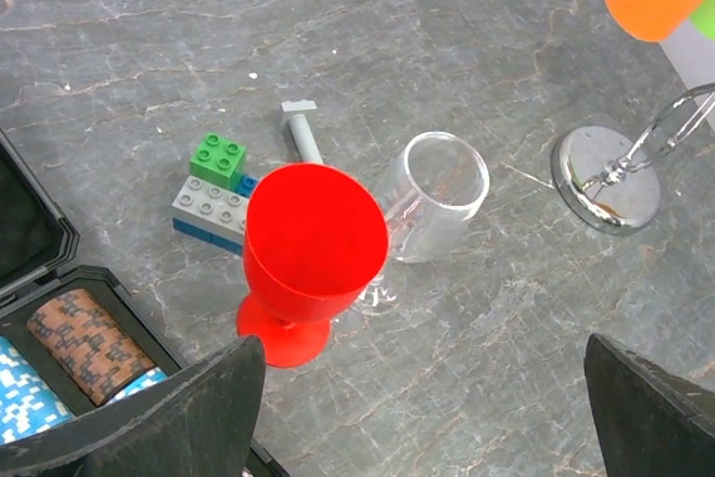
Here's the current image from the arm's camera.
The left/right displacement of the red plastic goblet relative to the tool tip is 7.5 centimetres to the left.
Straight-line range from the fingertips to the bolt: 40.9 centimetres.
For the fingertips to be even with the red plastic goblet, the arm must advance 17.2 centimetres.
